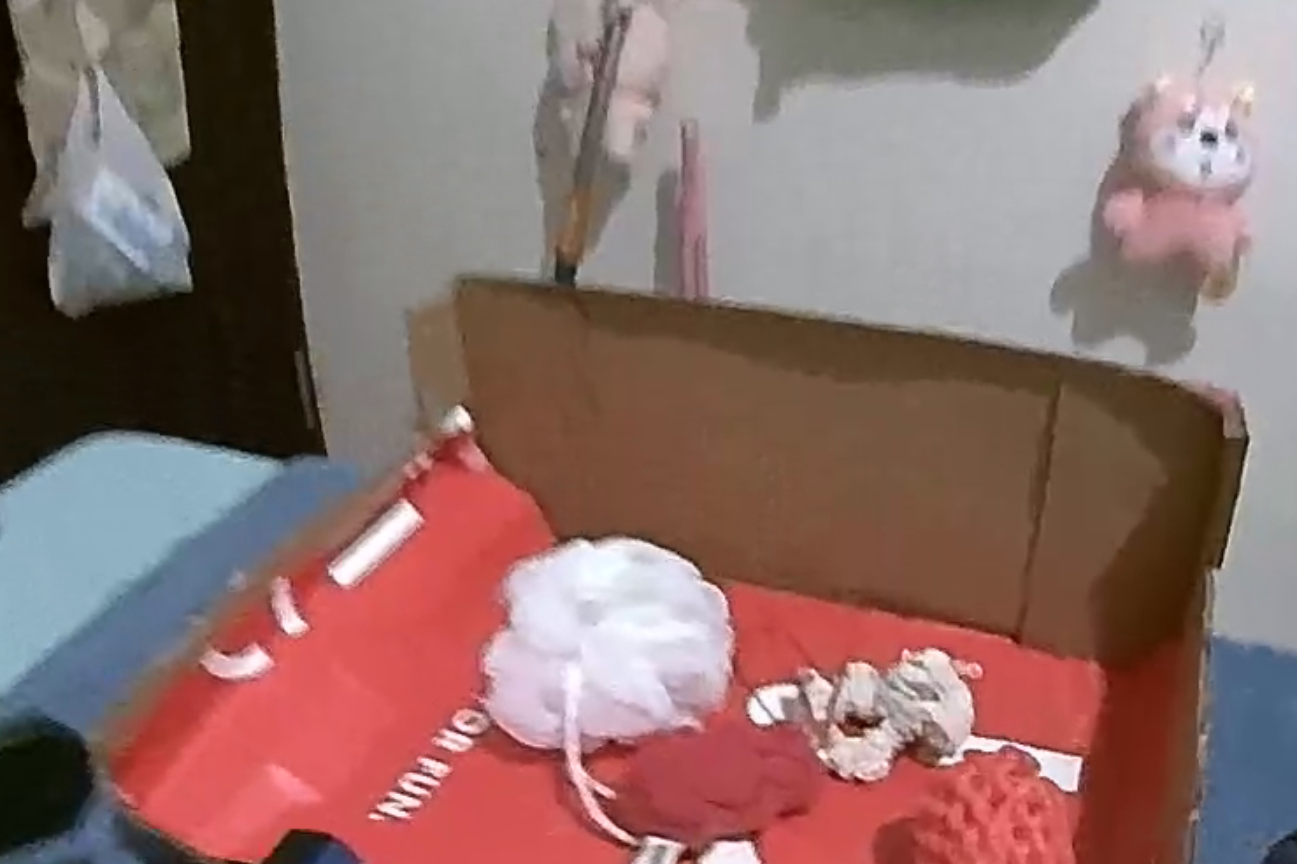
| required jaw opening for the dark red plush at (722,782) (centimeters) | 4.0 |
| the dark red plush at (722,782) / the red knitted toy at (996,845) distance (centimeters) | 9.9 |
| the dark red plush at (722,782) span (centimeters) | 7.5 |
